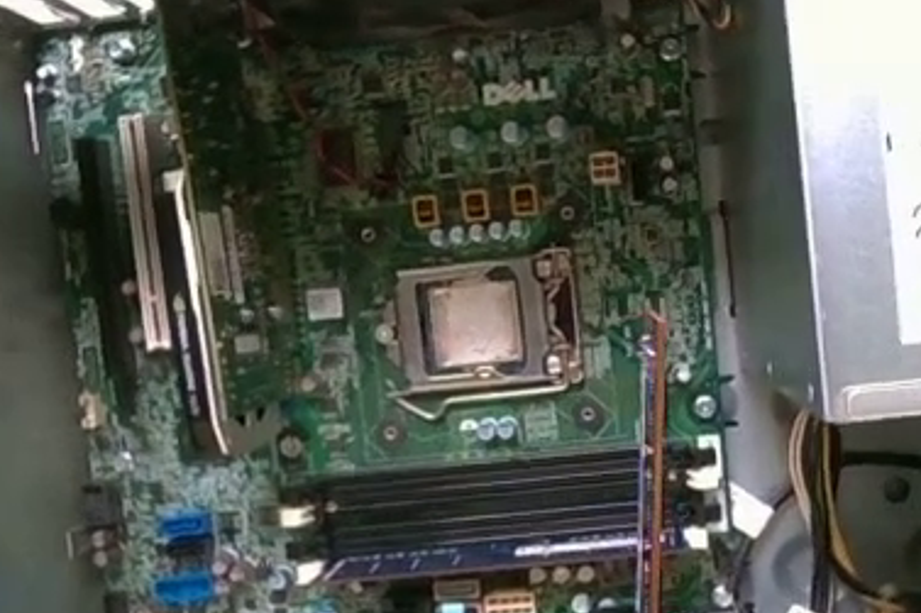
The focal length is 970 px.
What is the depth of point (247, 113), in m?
0.34
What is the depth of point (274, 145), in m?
0.36
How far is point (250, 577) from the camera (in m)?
0.37
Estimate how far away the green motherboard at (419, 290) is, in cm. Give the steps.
True size: about 24.3 cm
Opposite edges: (73, 316), (709, 269)
Size in pixels = sqrt((709 - 73)^2 + (316 - 269)^2) = 638 px
Distance = focal length * true size / size in pixels = 970 * 24.3 / 638 = 36.9 cm
